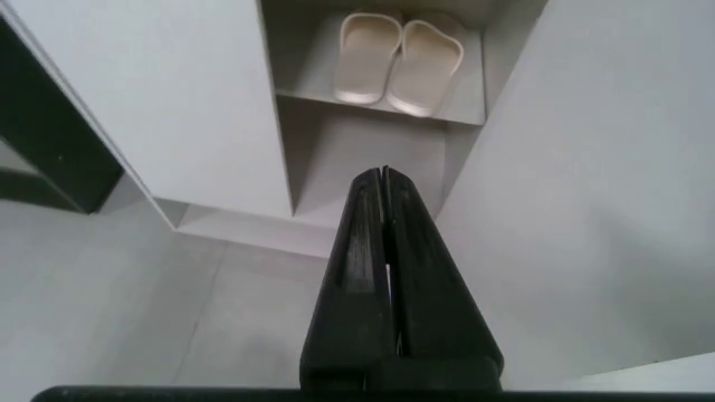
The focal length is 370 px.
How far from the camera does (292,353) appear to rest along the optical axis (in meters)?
0.757

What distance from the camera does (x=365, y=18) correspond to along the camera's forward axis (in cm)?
54.2

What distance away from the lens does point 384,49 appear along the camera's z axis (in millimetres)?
547

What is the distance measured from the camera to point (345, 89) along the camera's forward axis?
508 millimetres

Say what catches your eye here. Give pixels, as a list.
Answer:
- open door (591, 201)
